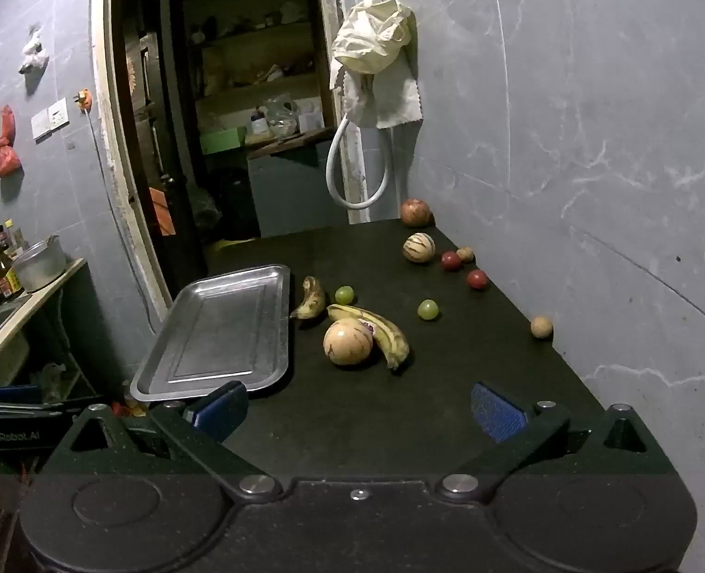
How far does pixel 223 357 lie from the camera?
1.368 feet

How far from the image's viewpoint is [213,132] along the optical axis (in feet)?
6.241

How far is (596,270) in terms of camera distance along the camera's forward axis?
10.85 inches

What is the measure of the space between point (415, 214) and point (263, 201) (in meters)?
0.853

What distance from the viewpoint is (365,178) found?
1.011m

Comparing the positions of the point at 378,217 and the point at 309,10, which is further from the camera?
the point at 309,10

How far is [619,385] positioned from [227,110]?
2417 millimetres

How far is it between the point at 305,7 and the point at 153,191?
4.850ft

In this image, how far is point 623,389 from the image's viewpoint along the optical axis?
243mm

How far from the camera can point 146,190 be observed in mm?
1021

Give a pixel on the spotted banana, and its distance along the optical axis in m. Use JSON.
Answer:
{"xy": [310, 299], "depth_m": 0.463}

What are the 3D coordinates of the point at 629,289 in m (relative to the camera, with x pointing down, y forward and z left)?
(0.000, 0.232, -0.242)

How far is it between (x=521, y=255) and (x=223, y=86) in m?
2.209

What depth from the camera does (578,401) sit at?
28.1 centimetres

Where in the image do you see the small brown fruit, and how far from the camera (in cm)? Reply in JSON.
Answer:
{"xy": [541, 327], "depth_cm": 36.3}

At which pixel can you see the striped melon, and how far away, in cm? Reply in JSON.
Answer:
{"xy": [347, 341], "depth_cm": 35.9}

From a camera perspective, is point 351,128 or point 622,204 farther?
point 351,128

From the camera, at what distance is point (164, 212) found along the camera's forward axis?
165.2 cm

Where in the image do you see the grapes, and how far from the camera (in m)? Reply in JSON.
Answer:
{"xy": [428, 309], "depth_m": 0.431}

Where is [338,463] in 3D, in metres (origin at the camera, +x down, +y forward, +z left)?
(0.151, 0.269, 0.013)

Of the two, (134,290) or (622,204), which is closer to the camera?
(622,204)

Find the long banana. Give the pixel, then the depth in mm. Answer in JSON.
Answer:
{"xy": [378, 330], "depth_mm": 381}
